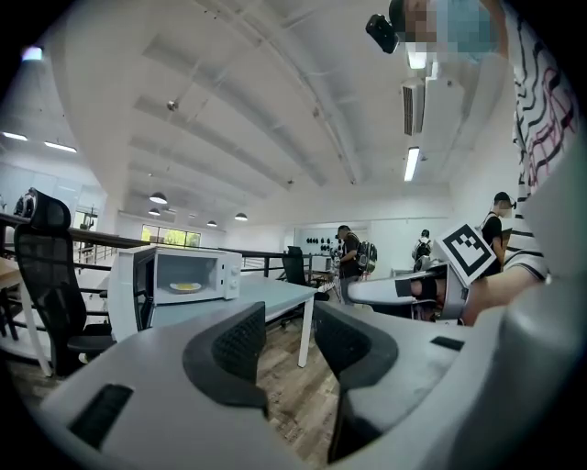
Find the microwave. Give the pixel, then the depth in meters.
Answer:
column 184, row 279, 0.71 m
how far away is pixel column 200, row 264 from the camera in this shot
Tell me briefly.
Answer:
Relative to the camera, pixel column 200, row 264 sits at a depth of 0.78 m.
